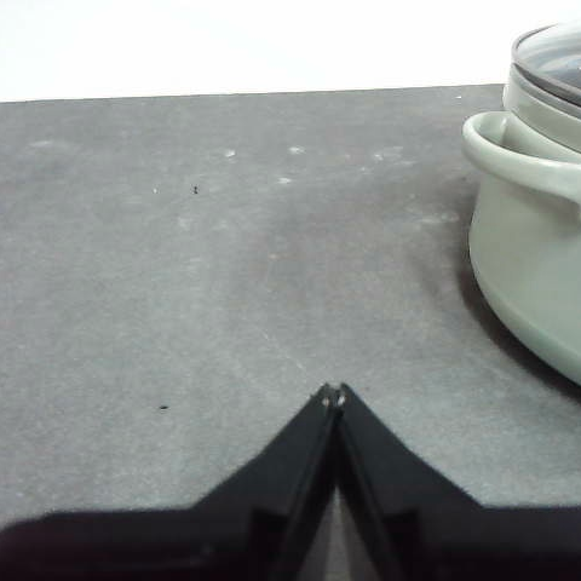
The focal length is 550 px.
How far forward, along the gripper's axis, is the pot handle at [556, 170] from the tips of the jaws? 9.2 centimeters
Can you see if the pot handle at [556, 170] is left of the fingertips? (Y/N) N
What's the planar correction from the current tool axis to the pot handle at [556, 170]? right 8.2 centimeters, up 4.2 centimeters
